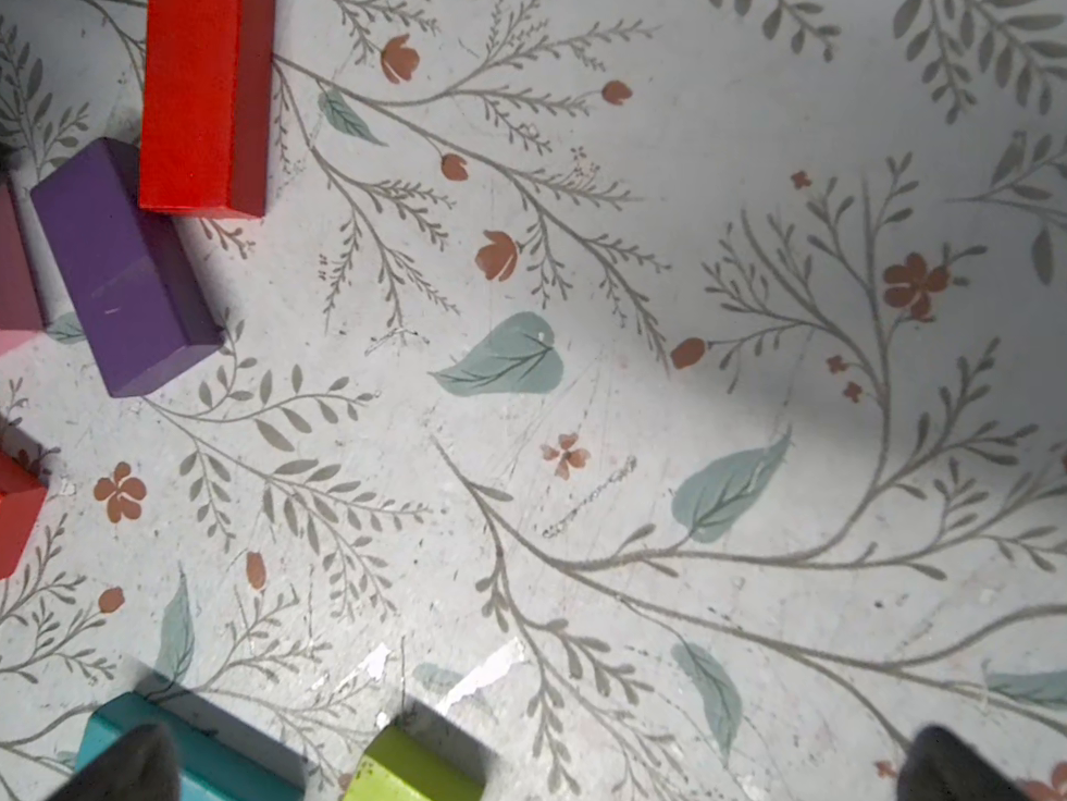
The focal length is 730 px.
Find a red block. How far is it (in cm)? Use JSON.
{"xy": [211, 1], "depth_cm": 18.9}
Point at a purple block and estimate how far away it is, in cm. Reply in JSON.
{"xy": [146, 319], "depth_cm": 19.4}
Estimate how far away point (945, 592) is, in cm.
16.1
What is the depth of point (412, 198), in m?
0.192
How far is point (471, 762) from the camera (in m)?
0.186
